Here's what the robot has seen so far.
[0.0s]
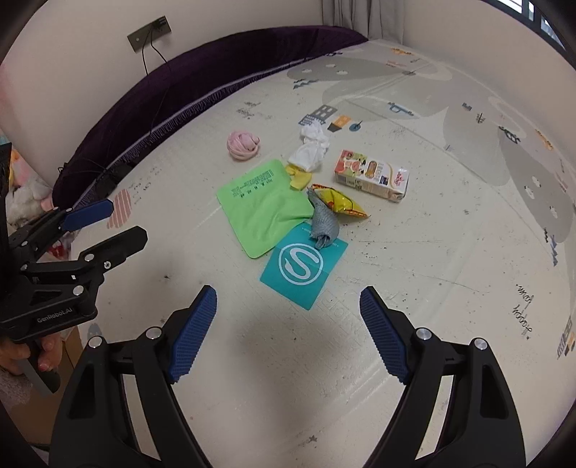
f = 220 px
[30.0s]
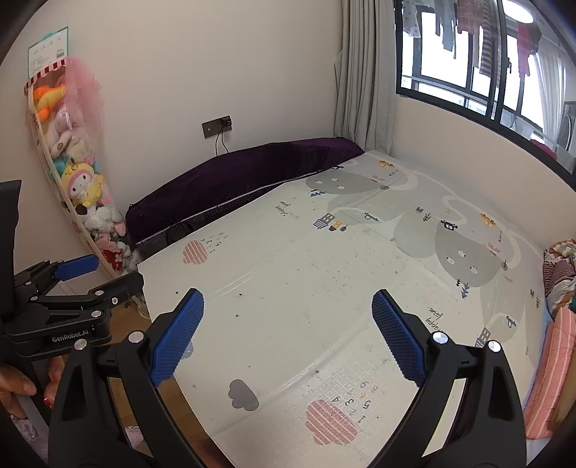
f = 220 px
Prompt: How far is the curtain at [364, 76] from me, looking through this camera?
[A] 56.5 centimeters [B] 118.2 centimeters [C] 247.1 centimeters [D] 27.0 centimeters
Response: [B]

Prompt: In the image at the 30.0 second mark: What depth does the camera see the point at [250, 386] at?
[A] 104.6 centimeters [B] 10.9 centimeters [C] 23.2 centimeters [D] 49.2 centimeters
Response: [D]

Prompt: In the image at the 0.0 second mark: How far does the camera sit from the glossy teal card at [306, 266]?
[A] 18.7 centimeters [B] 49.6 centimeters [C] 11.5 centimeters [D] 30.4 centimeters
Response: [D]

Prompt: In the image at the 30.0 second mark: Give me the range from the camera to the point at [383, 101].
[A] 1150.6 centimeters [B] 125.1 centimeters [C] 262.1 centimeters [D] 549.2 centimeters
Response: [B]

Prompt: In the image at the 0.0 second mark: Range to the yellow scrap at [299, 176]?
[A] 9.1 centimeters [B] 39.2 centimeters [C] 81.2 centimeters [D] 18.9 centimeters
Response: [B]

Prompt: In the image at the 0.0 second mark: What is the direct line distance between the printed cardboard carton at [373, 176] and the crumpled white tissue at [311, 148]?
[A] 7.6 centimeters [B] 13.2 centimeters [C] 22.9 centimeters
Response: [B]

